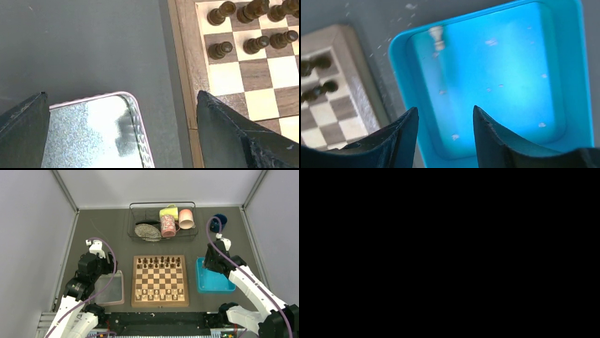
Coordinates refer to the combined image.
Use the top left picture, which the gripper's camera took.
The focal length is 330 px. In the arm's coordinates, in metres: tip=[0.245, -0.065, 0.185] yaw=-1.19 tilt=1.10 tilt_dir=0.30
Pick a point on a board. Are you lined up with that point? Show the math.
Board: pixel (283, 91)
Where the gripper would land if it went straight down: (98, 118)
Error right in the image ≈ 0.178 m
Error up in the image ≈ 0.026 m
Image right, in the arm's axes = (cos(yaw), sin(yaw)) = (cos(-1.19), sin(-1.19)) = (0.372, -0.928)
Image up, in the arm's axes = (-sin(yaw), cos(yaw)) = (0.928, 0.372)
Move = error right × image right + error up × image up = 0.178 × (0.372, -0.928) + 0.026 × (0.928, 0.372) = (0.090, -0.156) m
Target = tip + move = (0.245, -0.065) + (0.090, -0.156) = (0.335, -0.221) m
Length of the move = √(0.090² + (-0.156)²) = 0.180 m
Lined up (within 0.02 m)? 0.180 ≥ 0.02, so no
